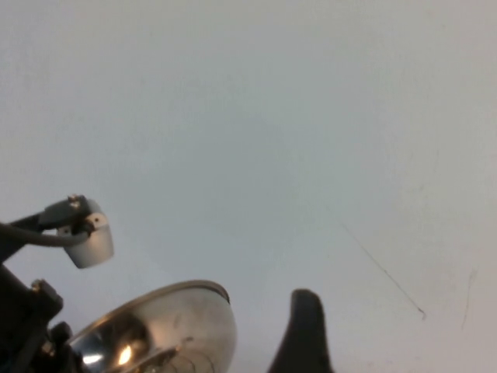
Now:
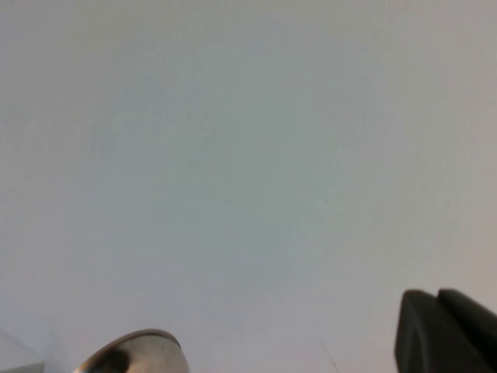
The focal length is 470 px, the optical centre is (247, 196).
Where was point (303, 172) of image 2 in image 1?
[275, 32]
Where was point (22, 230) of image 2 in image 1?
out of view
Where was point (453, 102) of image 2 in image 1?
out of view
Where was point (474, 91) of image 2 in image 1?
out of view
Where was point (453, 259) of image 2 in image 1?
out of view
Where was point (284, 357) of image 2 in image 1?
[311, 285]
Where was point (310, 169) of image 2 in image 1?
[283, 24]
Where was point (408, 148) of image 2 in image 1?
out of view
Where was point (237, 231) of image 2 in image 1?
[211, 140]
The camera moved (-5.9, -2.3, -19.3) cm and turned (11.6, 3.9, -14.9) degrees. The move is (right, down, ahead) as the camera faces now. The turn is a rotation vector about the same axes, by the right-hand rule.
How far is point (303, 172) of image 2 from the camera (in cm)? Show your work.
Match in image 1: (275, 32)
Lens distortion: small
Corrected for the turn = (275, 32) rotated by (-11.6, -3.9, 14.9) degrees = (270, 140)
Parallax in x = 270 - 303 = -33 px
Pixels from centre = 270 - 247 = 23 px
Depth = (focal length · move right - pixels from centre · move ahead) / parallax = (470 · (-5.9) - 23 · (-19.3)) / (-33) = (-2773 - (-443.9)) / (-33) = -2329.1 / (-33) = 70.6 cm
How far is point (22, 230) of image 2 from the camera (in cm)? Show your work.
Match in image 1: out of view, so can't triangulate
Depth ≈ 96.3 cm
